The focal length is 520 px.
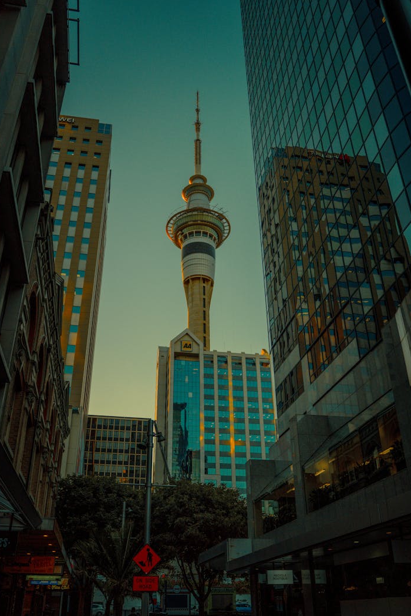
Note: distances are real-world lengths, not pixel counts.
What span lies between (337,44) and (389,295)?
17.4 metres

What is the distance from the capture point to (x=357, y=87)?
28.5 m

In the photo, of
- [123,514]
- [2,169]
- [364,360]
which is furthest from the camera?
[123,514]

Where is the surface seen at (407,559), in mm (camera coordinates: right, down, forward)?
(6294, 7820, 16165)

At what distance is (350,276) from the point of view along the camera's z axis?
2909 cm

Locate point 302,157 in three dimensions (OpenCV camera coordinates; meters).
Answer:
(7.19, -11.24, 38.63)

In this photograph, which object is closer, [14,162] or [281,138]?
[14,162]

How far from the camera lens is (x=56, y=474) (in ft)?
131

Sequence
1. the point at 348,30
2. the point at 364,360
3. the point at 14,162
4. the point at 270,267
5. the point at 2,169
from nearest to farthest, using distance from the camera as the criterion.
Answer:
the point at 2,169 < the point at 14,162 < the point at 364,360 < the point at 348,30 < the point at 270,267

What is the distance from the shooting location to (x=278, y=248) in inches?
1734

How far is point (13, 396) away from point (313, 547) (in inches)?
500

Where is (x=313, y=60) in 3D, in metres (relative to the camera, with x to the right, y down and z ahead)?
(7.69, -17.65, 37.03)

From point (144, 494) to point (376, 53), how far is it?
3707 centimetres

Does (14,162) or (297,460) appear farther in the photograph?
(297,460)

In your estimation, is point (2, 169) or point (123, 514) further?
point (123, 514)

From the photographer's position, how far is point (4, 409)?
17.7m

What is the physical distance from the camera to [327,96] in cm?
3373

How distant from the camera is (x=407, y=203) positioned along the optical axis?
73.6ft

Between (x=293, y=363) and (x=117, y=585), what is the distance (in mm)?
19659

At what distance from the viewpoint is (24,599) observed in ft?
101

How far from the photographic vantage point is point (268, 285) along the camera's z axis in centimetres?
4716

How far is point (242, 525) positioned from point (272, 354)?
14.6m

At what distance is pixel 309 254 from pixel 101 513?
26.2 metres
